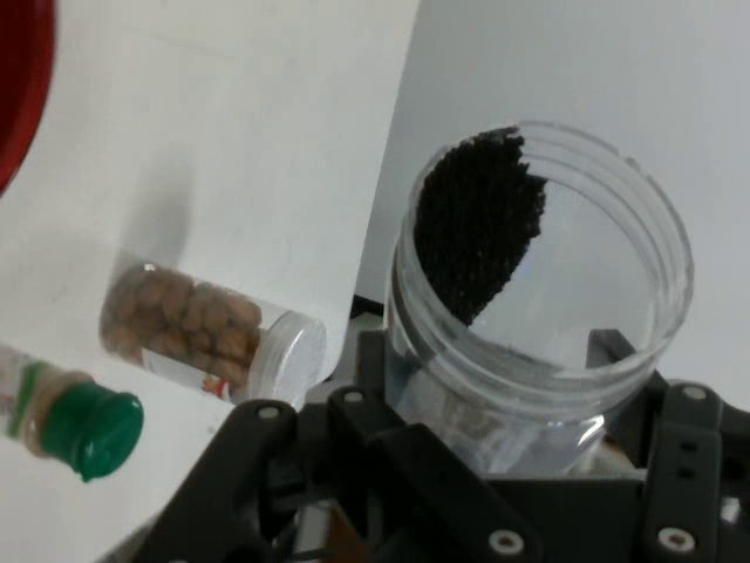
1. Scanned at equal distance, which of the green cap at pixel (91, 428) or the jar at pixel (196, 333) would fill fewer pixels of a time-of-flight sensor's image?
The green cap.
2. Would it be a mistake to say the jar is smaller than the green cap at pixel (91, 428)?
Yes.
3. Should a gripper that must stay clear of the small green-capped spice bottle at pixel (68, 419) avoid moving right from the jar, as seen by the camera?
No.
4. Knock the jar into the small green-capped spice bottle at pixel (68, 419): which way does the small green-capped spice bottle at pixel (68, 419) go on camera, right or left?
Left.
